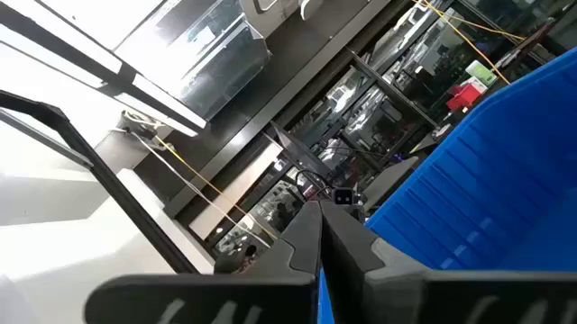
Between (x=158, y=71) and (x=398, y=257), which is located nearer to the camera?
(x=398, y=257)

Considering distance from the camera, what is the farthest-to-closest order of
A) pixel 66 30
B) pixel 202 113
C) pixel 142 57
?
pixel 202 113 > pixel 142 57 > pixel 66 30

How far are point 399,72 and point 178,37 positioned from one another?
286.0cm

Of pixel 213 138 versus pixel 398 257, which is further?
pixel 213 138

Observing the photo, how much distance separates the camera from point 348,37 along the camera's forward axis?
3.79 metres

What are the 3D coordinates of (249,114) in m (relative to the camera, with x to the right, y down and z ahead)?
(-0.581, -0.605, 3.792)

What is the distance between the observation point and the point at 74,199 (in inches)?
123.18

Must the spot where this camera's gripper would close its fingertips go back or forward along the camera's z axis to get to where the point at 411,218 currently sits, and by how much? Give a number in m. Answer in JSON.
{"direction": "forward", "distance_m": 0.404}

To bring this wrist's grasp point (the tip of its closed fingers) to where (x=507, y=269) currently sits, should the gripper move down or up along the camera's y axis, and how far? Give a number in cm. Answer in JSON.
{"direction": "down", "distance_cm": 15.3}

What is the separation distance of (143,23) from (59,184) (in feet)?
6.42

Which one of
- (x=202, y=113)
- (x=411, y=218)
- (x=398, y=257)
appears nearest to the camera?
(x=398, y=257)

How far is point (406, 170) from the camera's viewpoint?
1.09 metres

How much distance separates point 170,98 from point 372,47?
2927mm

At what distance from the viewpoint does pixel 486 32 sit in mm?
3855

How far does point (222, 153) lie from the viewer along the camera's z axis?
3.74m

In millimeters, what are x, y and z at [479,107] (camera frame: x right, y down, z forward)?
(324, -95, 514)

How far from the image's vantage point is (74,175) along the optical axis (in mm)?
2983

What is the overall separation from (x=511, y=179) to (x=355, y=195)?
287 mm

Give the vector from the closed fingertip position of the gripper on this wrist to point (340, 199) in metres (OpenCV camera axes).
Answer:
(0.095, 0.068, 0.569)

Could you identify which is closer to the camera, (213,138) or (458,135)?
(458,135)

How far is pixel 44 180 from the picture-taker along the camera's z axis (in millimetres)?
2684

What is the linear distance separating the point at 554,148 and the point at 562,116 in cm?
7.0

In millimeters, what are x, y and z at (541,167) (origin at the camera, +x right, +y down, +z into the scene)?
(415, 10, 492)

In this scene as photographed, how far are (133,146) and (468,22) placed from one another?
456.8cm

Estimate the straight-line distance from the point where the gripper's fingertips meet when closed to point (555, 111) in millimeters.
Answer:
470

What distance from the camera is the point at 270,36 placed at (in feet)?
12.55

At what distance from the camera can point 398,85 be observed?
12.919 ft
